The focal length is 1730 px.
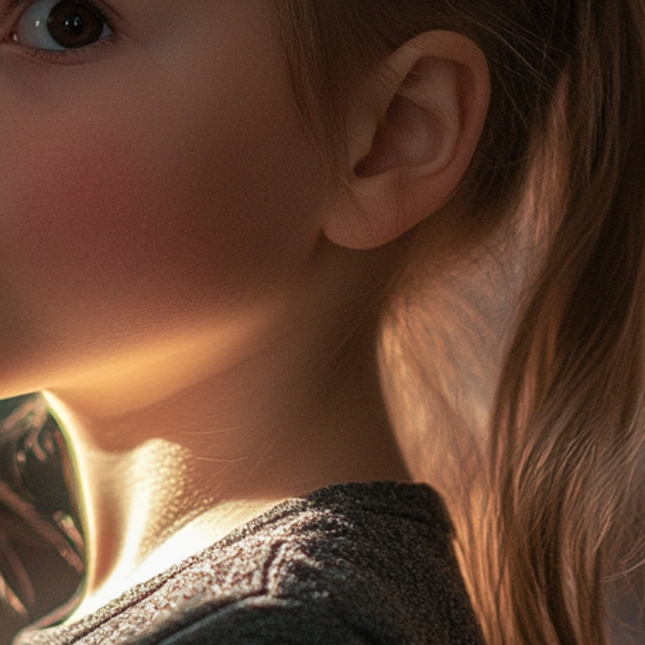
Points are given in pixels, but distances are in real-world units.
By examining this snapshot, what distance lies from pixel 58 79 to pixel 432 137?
12cm

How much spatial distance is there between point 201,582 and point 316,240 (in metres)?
0.11

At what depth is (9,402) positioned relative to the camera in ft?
6.19

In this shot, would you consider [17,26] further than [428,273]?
No

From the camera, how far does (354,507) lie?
518 millimetres

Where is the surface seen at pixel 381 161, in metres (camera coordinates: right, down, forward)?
(0.02, -0.05, 0.53)

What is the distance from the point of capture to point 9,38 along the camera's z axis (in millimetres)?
496

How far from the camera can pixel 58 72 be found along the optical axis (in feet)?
1.60

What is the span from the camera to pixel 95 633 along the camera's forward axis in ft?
1.79

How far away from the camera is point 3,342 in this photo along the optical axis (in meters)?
0.51

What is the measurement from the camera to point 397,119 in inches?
21.1

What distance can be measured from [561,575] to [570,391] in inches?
2.3

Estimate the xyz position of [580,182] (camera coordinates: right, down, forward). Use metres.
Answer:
(0.08, -0.05, 0.57)

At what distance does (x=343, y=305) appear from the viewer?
1.83 ft

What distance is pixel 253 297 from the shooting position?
1.72 feet

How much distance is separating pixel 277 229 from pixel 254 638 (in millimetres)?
127

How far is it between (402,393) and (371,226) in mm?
148

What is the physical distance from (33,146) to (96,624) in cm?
16

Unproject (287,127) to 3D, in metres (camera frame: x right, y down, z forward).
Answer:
(-0.01, -0.06, 0.51)
